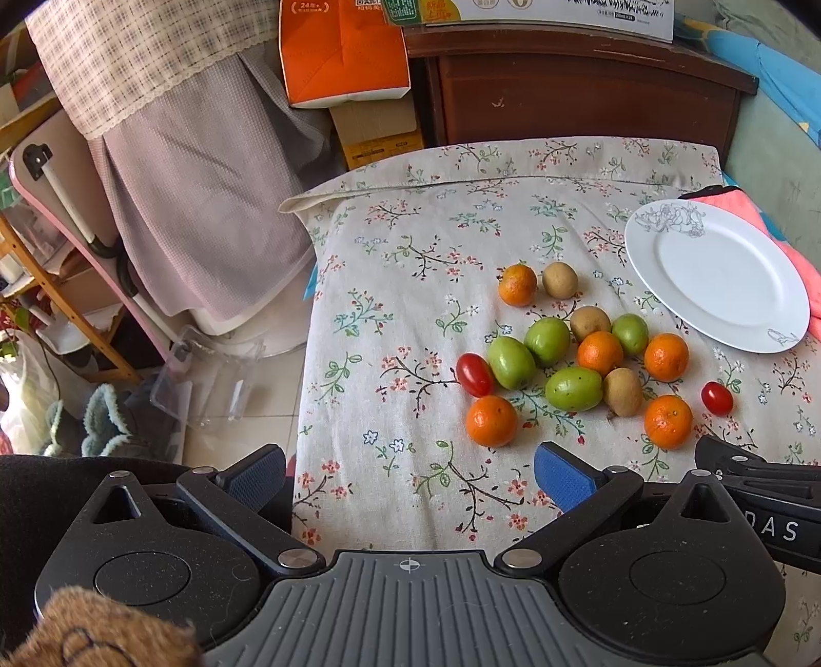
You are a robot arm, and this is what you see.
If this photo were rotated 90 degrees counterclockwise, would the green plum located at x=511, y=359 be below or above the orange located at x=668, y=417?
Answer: below
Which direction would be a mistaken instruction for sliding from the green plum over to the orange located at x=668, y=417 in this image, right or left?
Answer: left
